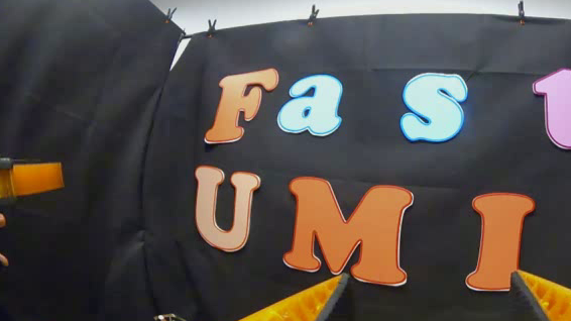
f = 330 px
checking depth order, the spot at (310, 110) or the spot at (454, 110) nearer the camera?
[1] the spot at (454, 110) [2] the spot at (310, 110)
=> [1]
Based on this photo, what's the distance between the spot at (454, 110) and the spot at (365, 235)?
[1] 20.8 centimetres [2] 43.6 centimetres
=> [2]
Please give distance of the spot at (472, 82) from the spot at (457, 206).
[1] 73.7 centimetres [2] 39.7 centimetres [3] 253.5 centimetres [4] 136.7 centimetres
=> [2]
